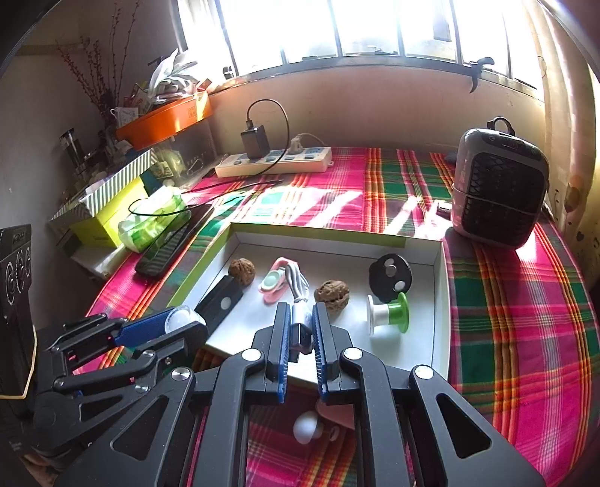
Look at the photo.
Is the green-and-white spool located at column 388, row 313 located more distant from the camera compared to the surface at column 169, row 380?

Yes.

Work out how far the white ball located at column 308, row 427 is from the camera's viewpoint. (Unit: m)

About 0.113m.

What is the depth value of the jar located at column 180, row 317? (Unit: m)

About 0.142m.

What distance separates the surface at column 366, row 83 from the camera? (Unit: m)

About 0.408m.

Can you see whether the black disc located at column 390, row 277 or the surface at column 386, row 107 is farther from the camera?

The surface at column 386, row 107.

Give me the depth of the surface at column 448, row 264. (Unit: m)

About 0.211m.

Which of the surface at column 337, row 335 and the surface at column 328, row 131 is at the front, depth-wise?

The surface at column 337, row 335.

